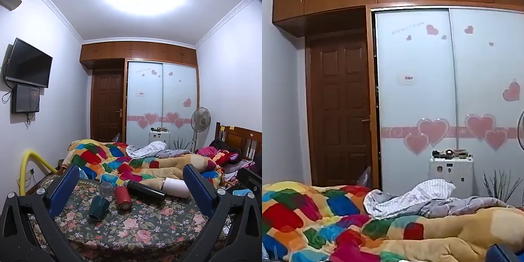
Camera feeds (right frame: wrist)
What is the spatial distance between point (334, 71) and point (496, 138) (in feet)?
6.413

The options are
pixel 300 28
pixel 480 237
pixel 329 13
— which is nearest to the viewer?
pixel 480 237

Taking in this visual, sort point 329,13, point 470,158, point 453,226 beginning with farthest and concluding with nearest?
point 329,13
point 470,158
point 453,226

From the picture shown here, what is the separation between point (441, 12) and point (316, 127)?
192.9 cm

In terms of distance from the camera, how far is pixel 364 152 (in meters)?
3.079

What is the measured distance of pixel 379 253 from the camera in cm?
85.9

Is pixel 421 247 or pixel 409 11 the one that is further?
pixel 409 11

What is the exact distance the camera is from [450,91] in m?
2.362

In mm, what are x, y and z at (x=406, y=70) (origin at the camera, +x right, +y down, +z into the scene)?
(130, -549, 2401)

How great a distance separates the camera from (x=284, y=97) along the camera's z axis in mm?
2783

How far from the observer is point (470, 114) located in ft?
7.696

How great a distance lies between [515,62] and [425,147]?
3.879ft

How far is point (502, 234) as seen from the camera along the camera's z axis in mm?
775

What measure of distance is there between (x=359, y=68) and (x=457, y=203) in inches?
92.36

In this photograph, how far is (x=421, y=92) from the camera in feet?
7.857

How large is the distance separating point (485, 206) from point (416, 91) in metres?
1.543

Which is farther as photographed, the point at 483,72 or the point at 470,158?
the point at 483,72

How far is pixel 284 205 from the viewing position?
1030 mm

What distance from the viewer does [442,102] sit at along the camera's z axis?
7.797 feet

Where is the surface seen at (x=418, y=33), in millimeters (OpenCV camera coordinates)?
(246, -913, 2371)

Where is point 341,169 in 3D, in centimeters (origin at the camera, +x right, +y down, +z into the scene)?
(-61.2, 45.4, 312.5)

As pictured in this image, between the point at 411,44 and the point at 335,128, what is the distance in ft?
4.465

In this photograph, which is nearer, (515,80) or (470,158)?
(470,158)
